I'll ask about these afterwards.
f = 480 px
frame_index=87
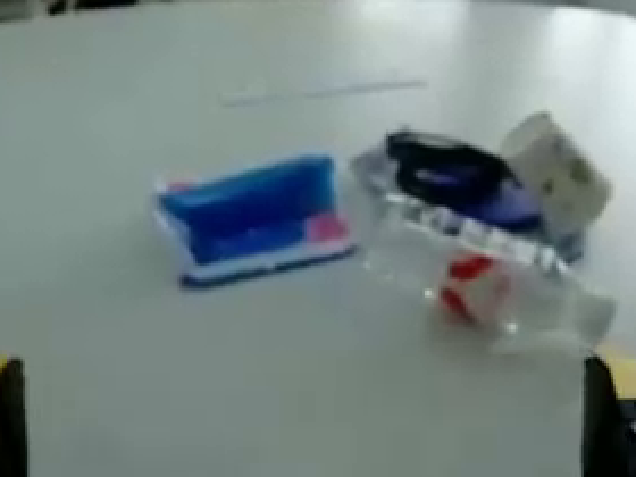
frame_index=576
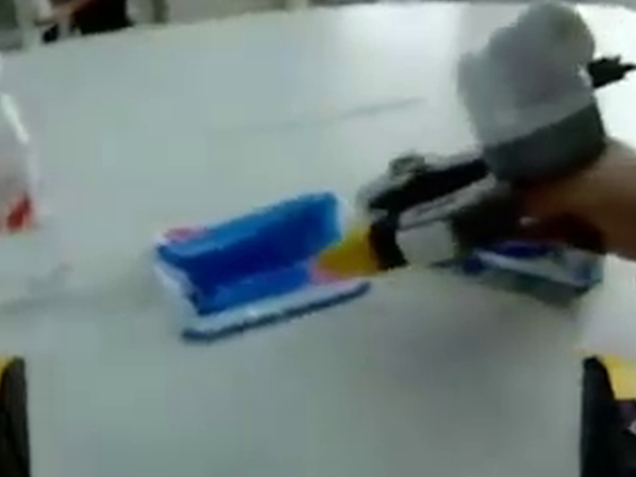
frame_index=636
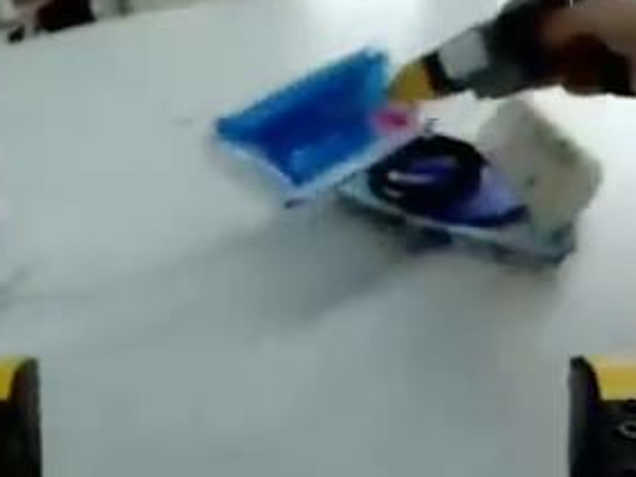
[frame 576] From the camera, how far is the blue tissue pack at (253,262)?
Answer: roughly 32.6 centimeters
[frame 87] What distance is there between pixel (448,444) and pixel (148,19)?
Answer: roughly 90.9 centimeters
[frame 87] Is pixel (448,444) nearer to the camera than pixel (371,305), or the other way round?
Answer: pixel (448,444)
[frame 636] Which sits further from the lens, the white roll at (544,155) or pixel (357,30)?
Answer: pixel (357,30)
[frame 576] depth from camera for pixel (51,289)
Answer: roughly 31.5 centimeters
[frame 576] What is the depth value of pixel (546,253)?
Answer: roughly 35.4 centimeters
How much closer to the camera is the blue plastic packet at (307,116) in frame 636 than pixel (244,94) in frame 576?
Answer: 32.5 centimeters
